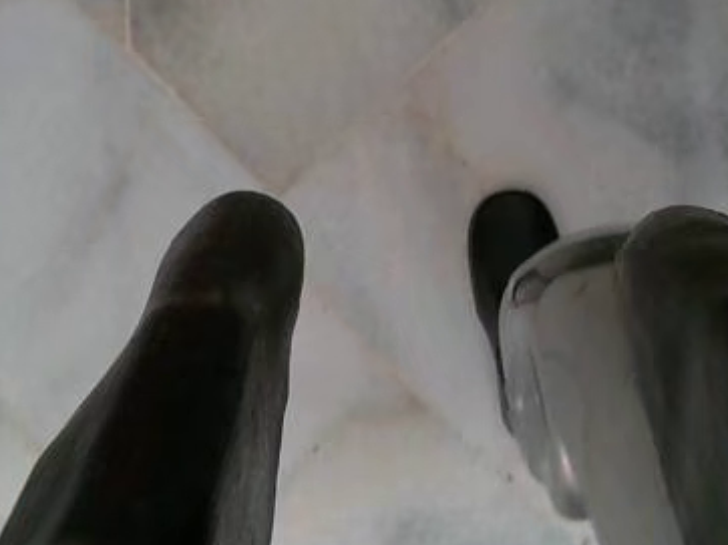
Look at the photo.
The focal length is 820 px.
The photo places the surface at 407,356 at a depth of 653 mm.
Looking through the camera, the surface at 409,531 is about 668 mm away.
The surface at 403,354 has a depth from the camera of 653 mm.
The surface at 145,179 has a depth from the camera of 664 mm.
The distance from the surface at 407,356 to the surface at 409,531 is 141 mm.
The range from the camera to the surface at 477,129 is 630 mm.
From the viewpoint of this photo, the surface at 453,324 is 647 mm away.
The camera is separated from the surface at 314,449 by 669 mm.
